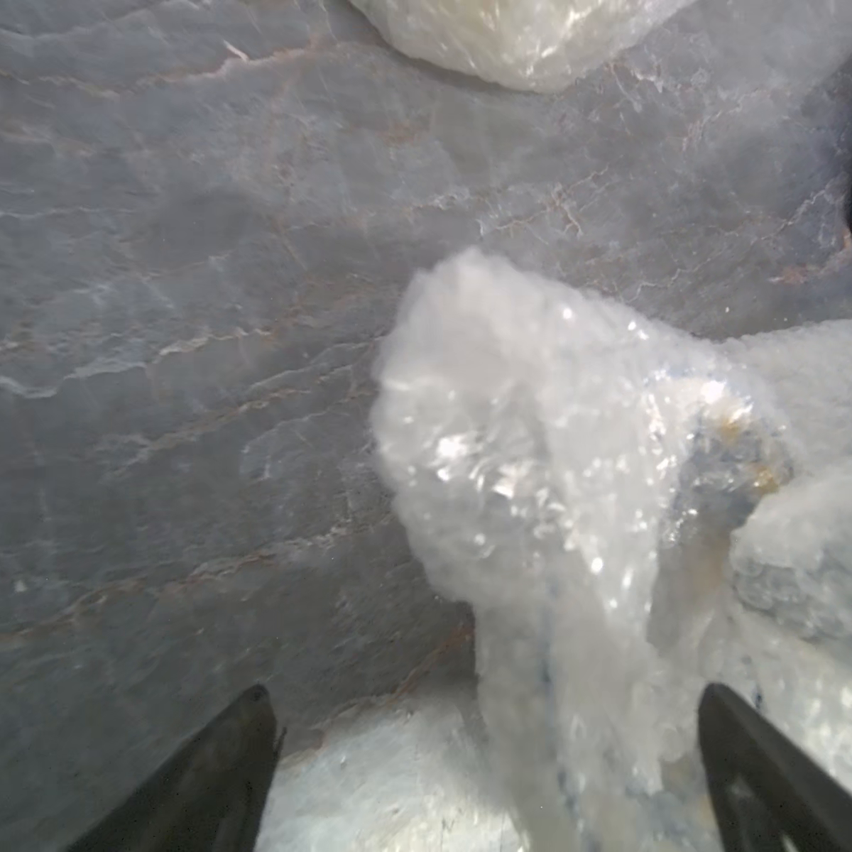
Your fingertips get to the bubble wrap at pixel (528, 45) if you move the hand 1 inch right, 5 inches up and 4 inches forward.
